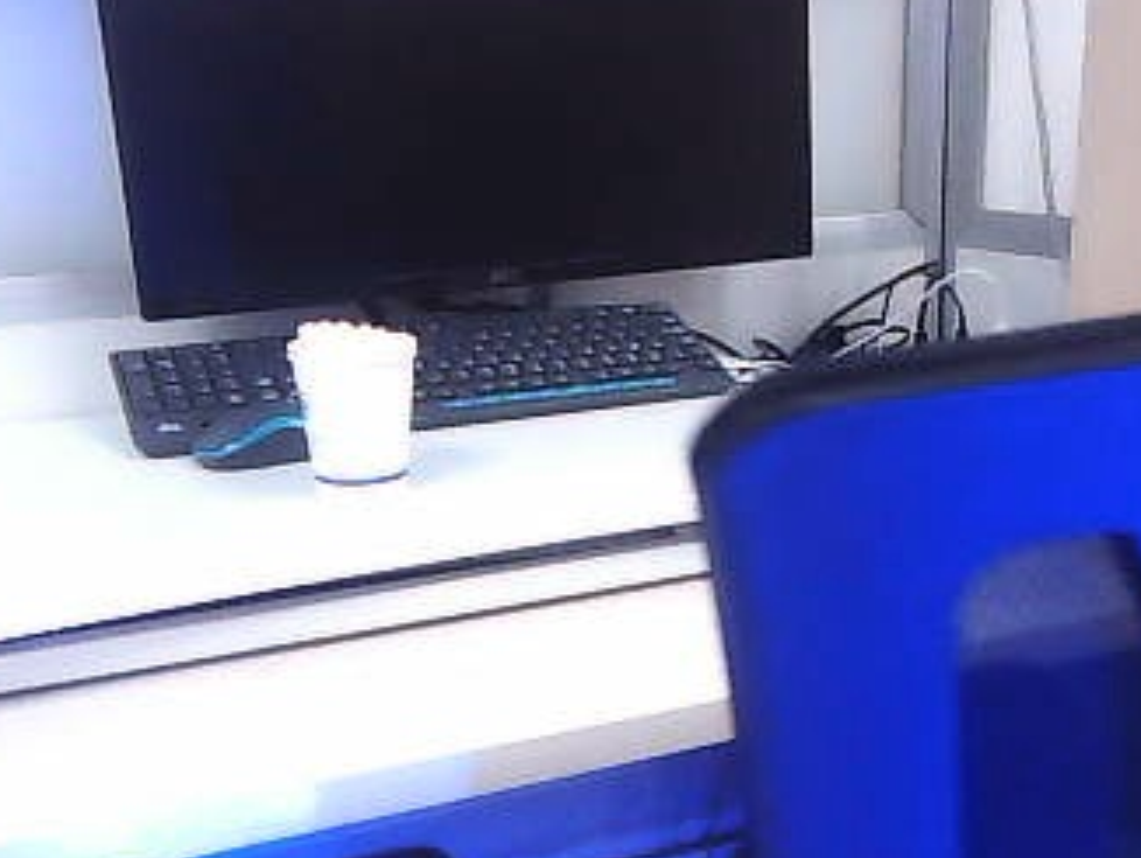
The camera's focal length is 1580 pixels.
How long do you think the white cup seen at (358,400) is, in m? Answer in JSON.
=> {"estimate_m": 0.100}
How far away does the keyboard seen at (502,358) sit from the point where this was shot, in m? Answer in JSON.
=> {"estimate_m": 1.183}
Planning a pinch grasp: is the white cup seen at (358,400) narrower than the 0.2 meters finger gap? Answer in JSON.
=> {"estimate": true}
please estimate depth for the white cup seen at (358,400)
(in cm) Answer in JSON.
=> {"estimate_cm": 95.9}
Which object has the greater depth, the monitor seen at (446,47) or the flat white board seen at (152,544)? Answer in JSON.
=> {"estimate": "monitor"}
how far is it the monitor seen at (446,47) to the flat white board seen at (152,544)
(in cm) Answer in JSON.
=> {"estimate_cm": 46.8}
